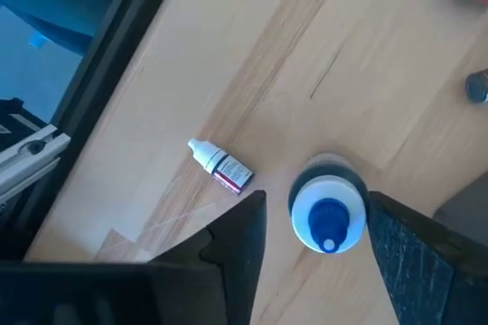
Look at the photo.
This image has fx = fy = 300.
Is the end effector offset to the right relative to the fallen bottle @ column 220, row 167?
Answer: yes
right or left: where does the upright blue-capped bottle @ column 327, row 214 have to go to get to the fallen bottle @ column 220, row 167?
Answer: left
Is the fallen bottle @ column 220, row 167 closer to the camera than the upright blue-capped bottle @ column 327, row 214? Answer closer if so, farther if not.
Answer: farther
